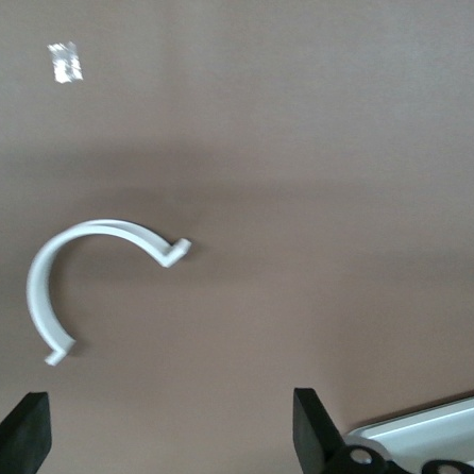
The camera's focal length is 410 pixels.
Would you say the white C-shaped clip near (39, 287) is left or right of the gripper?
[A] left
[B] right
A
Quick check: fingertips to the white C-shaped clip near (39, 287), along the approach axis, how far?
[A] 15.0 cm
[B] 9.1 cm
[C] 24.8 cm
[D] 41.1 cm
C
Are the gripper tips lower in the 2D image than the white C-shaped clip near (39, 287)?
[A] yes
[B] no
A
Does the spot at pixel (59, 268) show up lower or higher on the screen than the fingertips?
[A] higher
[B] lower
A
